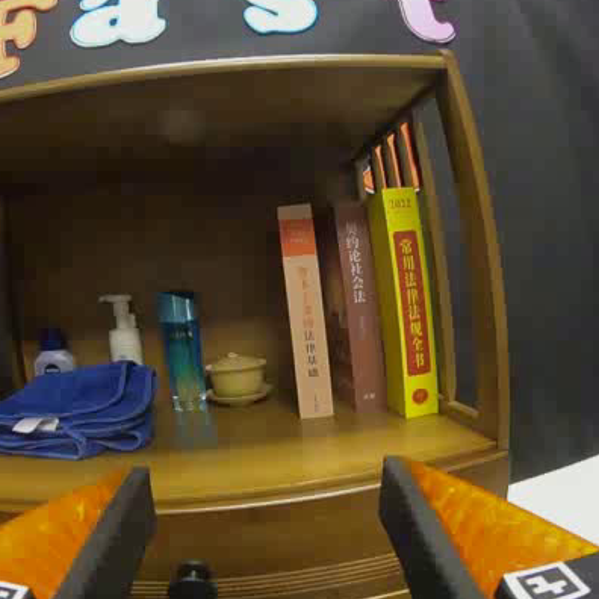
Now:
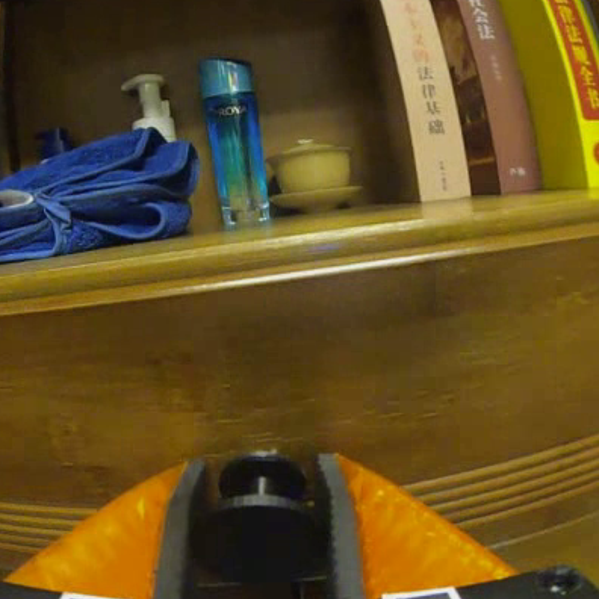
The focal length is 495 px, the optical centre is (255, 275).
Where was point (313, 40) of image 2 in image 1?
[245, 262]
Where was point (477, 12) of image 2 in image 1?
[356, 279]
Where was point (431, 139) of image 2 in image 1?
[309, 380]
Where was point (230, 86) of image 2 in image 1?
[180, 316]
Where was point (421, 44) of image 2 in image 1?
[309, 313]
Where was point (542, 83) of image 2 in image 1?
[389, 340]
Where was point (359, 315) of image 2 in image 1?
[233, 524]
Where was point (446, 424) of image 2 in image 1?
[276, 565]
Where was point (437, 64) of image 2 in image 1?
[319, 328]
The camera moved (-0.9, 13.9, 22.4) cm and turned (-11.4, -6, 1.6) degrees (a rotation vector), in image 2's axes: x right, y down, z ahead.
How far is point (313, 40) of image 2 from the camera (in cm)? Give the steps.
Same point in image 1: (245, 262)
Lens distortion: too large to triangulate
Estimated depth ≈ 50.4 cm
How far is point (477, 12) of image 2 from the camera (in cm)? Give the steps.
Same point in image 1: (356, 279)
Lens distortion: too large to triangulate
Estimated depth ≈ 32.0 cm
